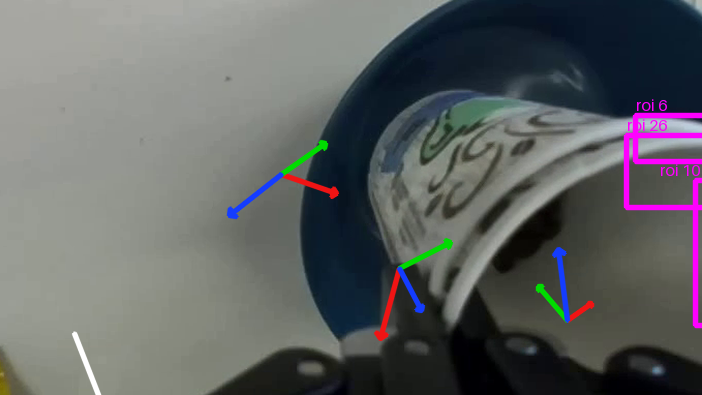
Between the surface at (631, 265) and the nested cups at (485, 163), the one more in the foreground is the nested cups at (485, 163).
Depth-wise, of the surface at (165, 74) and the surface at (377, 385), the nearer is the surface at (377, 385).
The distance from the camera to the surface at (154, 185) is 12.8 inches.
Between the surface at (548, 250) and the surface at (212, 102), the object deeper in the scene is the surface at (212, 102).
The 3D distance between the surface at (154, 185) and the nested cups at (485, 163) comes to 7.7 inches.
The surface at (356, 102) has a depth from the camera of 10.6 inches.
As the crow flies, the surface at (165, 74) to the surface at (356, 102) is 3.4 inches.
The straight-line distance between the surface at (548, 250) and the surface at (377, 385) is 5.2 inches.
